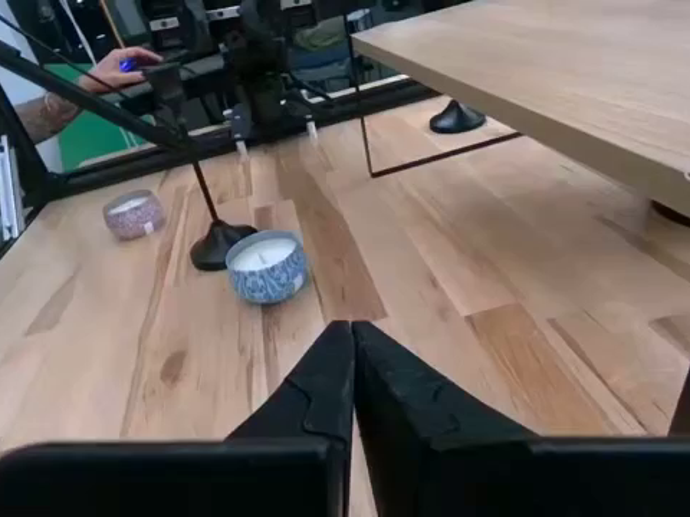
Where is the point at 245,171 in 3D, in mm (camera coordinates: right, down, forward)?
(-133, -115, 610)

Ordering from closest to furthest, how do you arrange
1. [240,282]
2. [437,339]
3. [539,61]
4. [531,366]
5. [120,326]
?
[539,61]
[531,366]
[437,339]
[240,282]
[120,326]

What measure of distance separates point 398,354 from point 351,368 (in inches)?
0.41

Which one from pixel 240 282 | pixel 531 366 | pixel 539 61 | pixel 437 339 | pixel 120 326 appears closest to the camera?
pixel 539 61

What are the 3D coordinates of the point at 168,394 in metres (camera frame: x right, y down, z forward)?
(-0.115, 0.088, 0.295)

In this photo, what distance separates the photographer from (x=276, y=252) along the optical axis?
363 mm

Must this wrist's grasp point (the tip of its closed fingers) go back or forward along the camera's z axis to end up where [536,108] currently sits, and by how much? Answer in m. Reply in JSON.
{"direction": "forward", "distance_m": 0.076}

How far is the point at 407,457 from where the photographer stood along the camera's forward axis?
66 millimetres

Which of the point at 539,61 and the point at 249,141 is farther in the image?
the point at 249,141

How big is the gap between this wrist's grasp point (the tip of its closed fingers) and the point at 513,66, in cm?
19.2

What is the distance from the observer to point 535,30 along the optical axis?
29.4 centimetres

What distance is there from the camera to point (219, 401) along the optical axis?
0.284 m

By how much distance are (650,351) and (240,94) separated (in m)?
0.599

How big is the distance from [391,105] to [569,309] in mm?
501

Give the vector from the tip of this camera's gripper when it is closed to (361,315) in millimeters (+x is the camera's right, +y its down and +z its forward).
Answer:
(8, 21, 218)

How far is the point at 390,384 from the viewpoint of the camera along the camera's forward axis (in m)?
0.074

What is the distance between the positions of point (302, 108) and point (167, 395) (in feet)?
1.674

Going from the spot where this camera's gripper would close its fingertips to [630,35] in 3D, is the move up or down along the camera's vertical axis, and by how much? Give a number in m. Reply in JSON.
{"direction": "up", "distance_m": 0.131}

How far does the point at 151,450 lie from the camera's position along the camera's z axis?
0.034 meters

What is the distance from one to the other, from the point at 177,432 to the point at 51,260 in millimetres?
340

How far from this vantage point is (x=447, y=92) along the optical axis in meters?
0.256

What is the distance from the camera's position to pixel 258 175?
1.922 feet

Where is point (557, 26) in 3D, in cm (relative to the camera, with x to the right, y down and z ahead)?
(12.9, -14.2, 29.3)

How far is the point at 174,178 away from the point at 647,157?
612mm

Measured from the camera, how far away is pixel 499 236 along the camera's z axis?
37.8cm

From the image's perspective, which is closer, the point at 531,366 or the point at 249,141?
the point at 531,366

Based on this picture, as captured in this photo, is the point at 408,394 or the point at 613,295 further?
the point at 613,295
